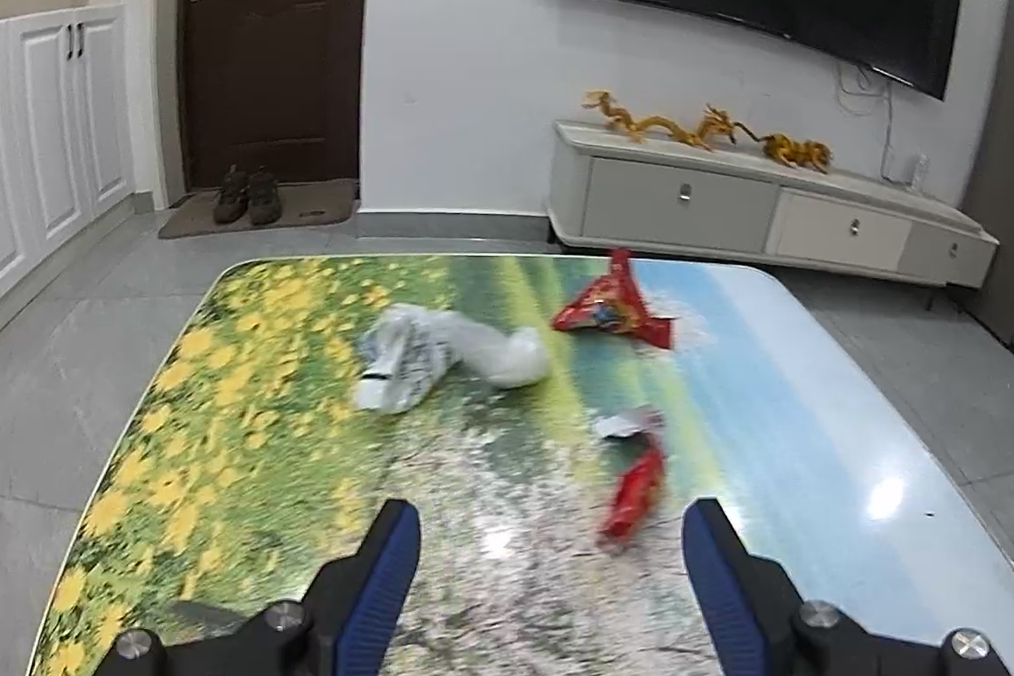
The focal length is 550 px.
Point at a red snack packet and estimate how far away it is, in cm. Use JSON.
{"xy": [611, 306], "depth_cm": 40.4}
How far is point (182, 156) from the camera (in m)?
1.89
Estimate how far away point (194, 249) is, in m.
1.54
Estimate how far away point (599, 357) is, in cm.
40.8
